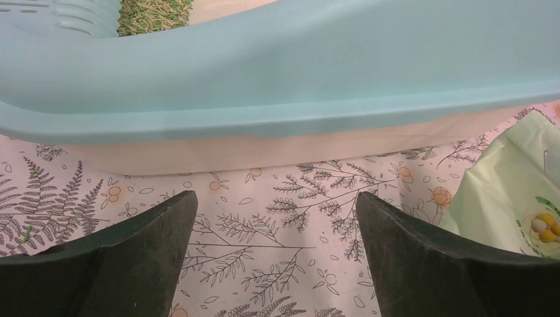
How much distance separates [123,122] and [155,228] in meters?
0.075

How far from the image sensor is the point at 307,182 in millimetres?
249

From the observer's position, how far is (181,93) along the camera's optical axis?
14.7 centimetres

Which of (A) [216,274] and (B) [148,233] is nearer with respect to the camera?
(B) [148,233]

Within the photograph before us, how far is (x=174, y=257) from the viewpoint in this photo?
0.390 ft

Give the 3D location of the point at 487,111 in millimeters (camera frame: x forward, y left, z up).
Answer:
(217, -159, 38)

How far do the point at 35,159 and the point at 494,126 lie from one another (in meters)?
0.398

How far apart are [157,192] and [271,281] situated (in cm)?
11.3

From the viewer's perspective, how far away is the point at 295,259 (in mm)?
211

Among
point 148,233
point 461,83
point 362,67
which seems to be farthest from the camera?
point 461,83

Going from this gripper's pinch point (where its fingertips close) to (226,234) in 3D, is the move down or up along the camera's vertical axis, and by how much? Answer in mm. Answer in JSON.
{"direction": "down", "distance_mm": 36}

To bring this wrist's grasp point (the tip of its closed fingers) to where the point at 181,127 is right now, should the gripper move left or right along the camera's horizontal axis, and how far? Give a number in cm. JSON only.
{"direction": "left", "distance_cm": 5.2}

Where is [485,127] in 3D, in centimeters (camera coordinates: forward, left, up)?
(25.6, -18.6, 3.1)

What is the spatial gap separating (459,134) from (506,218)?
10.2 cm

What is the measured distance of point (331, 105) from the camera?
6.59 inches

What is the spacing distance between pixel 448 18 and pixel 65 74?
0.196 m

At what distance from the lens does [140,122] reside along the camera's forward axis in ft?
0.492

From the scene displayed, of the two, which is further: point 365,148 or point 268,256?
point 365,148

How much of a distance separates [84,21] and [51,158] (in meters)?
0.117

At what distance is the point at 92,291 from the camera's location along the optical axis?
68mm

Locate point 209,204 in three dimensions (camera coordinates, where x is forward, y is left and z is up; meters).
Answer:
(0.227, 0.057, -0.034)

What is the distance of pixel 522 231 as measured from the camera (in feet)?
0.592

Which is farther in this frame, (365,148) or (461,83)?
(365,148)

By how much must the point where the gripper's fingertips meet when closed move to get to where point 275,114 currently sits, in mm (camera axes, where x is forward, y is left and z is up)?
(12, 1, 45)

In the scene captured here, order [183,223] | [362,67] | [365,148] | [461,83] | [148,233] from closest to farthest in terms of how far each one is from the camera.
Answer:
[148,233] → [183,223] → [362,67] → [461,83] → [365,148]

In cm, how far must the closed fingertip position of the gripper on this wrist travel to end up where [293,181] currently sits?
10.0

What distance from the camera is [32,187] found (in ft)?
0.709
